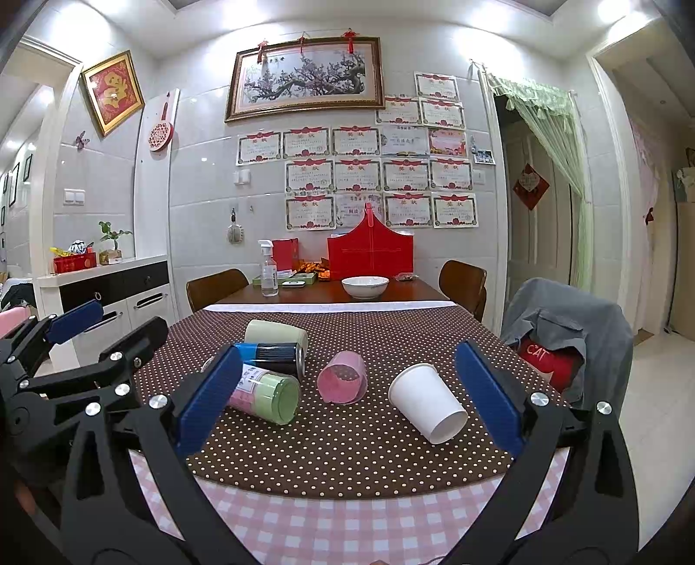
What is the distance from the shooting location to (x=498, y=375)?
82mm

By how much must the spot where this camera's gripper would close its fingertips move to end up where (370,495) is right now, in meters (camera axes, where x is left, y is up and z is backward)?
(-0.019, -0.172, -0.053)

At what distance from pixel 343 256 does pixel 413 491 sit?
1.142 metres

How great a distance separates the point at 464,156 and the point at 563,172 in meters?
0.826

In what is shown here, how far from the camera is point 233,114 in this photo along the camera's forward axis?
136.2cm

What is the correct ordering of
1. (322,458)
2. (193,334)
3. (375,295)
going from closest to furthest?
(322,458) → (193,334) → (375,295)

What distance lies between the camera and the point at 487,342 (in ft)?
1.641

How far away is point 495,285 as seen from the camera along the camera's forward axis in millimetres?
1473

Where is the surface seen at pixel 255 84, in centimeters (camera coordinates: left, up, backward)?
(59.2, 117.4, -133.2)

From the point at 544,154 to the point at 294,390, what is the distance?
2440mm

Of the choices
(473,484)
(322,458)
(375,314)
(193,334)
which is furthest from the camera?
(375,314)

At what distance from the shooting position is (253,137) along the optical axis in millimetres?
1394

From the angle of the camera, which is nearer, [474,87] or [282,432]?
[282,432]

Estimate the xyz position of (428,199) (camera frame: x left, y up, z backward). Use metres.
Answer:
(-0.446, 0.391, -1.423)

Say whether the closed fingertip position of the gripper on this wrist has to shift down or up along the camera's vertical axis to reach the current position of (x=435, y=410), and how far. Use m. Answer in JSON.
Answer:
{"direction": "down", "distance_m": 0.114}

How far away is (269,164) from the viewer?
1.416 m

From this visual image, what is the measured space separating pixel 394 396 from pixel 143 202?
196.1 cm

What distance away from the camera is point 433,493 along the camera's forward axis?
176 mm

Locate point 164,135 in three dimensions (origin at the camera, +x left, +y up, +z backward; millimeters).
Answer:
(1239, 899, -1320)

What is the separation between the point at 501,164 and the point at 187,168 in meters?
1.980

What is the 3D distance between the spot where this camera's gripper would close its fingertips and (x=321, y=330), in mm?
515

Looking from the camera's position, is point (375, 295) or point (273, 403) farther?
point (375, 295)

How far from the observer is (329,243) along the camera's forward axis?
4.243 feet

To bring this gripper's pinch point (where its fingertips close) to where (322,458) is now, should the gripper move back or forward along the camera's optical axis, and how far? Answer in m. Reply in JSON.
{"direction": "forward", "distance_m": 0.108}

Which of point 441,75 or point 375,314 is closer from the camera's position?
point 375,314

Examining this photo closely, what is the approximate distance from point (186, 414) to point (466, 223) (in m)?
1.582

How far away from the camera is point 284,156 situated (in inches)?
55.47
